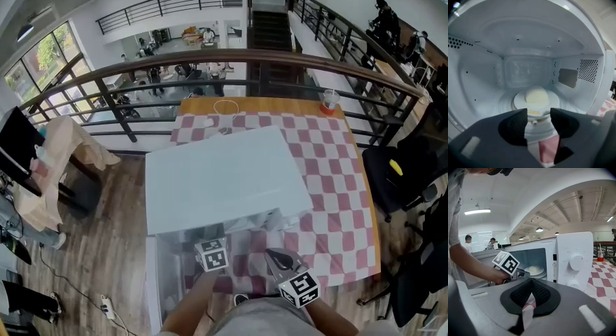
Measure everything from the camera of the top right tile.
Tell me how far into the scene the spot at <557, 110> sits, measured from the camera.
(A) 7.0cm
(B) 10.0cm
A
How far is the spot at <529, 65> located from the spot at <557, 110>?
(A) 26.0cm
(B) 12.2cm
A
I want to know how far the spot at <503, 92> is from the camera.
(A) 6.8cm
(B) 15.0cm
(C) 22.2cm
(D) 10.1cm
C
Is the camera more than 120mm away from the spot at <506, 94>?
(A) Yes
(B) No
A
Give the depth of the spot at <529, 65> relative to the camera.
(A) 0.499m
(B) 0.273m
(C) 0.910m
B
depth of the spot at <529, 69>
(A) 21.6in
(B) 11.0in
B
